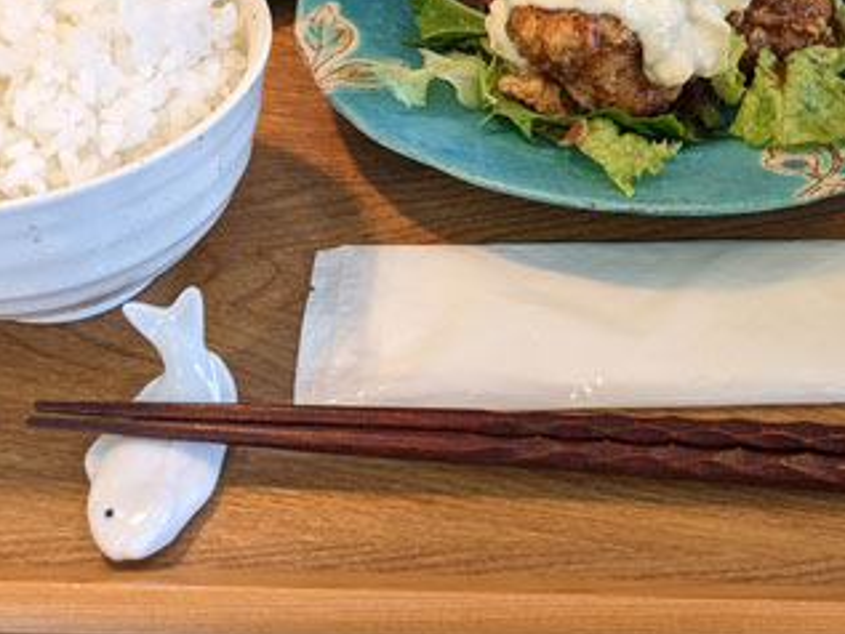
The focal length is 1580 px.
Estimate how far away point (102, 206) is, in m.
0.332
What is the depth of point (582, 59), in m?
0.423
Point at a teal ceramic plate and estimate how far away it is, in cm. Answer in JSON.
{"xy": [569, 177], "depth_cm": 39.8}
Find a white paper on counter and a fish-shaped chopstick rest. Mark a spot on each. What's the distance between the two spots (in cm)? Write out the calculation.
White paper on counter: pixel (638, 323), depth ≈ 37.2 cm
Fish-shaped chopstick rest: pixel (158, 467), depth ≈ 33.1 cm
Difference across the image ≈ 10.4 cm
Depth difference = 37.2 − 33.1 = 4.1 cm
Straight-line distance = √(difference across the image² + depth difference²) = √(10.4² + 4.1²) = 11.2 cm
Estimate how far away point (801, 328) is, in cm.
37.3
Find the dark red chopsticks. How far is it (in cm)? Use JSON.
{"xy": [638, 448], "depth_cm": 34.2}
